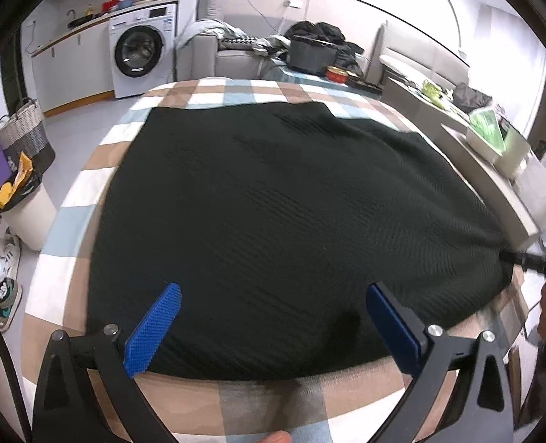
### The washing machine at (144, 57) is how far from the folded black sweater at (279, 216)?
About 2.60 m.

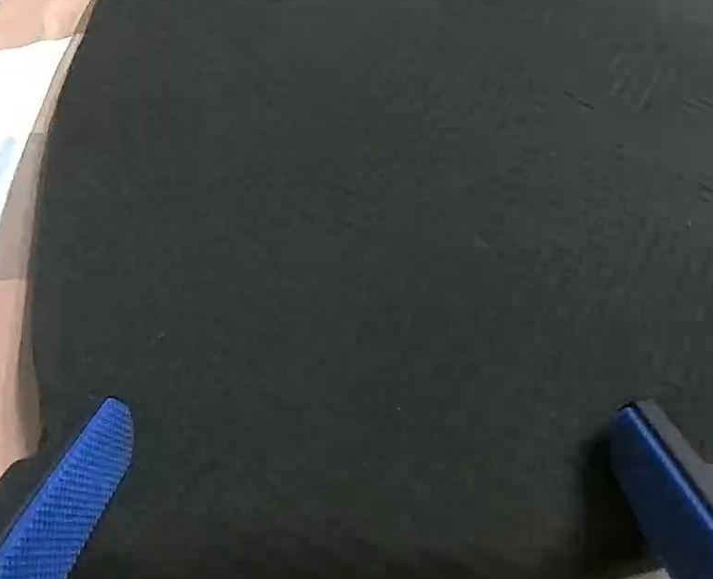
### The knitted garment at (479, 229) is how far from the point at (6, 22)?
About 0.28 m.

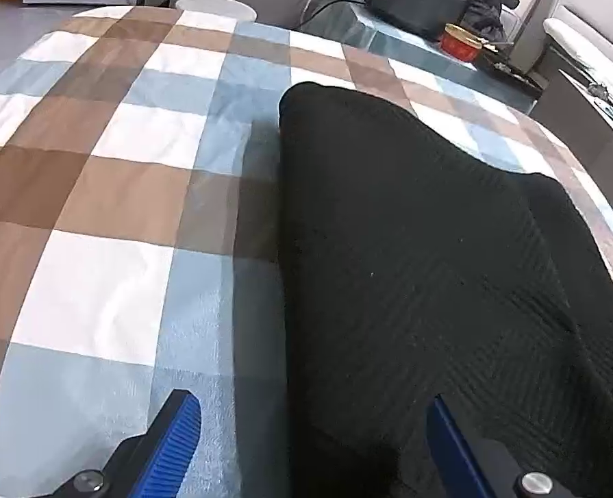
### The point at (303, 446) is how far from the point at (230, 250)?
About 0.12 m.

